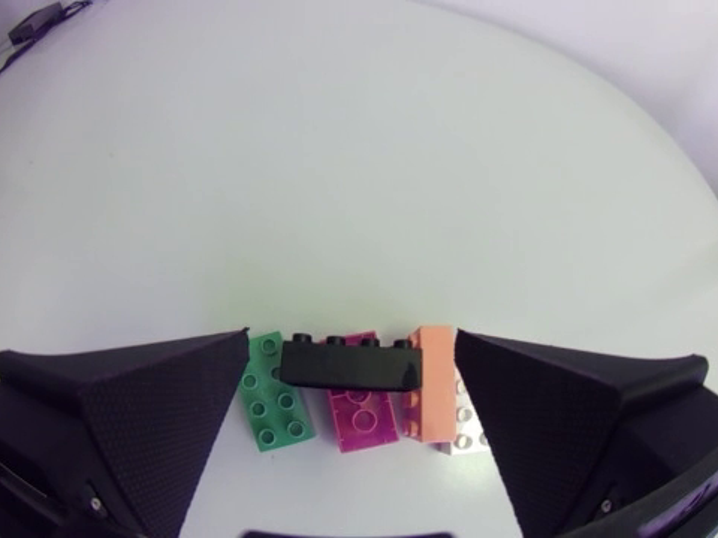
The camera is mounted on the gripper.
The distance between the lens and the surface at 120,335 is 0.191 m.
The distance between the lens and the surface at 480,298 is 0.221 m.
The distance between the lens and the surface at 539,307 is 0.221 m.
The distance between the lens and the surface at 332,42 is 0.336 m.
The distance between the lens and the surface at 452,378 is 0.169 m.
